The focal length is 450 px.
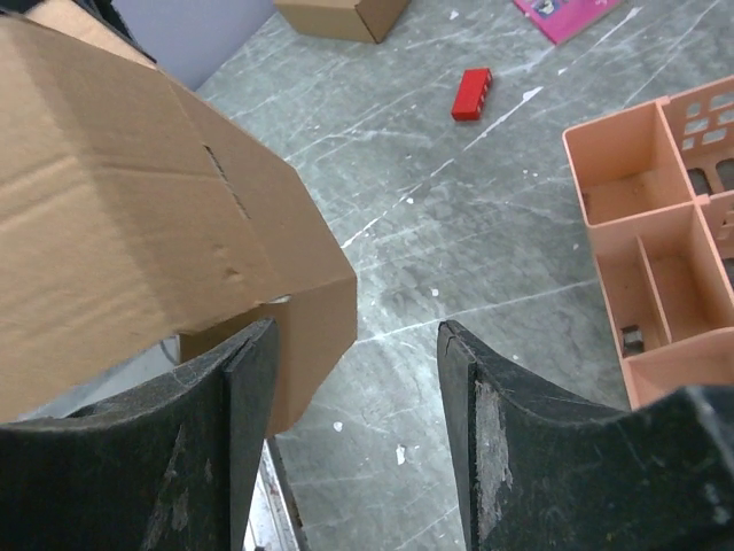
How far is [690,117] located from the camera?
0.318m

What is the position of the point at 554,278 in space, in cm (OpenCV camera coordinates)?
(15.3, 0.5, 38.5)

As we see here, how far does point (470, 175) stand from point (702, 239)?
0.751 ft

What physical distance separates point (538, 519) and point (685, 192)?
29.6 centimetres

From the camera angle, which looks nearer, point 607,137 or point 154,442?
point 154,442

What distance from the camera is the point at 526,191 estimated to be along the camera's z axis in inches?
16.79

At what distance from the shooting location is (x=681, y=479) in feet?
0.123

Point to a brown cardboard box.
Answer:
(345,15)

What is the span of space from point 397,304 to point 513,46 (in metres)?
0.314

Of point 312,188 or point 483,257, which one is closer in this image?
point 483,257

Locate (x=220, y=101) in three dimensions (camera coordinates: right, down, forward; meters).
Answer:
(-0.261, -0.287, 0.755)

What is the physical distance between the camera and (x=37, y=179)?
127mm

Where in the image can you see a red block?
[470, 93]

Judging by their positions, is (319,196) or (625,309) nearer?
(625,309)

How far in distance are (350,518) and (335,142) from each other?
1.398 ft

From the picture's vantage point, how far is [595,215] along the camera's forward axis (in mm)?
386

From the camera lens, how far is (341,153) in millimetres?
568

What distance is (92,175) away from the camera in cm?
12.9

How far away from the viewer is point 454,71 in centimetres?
52.4
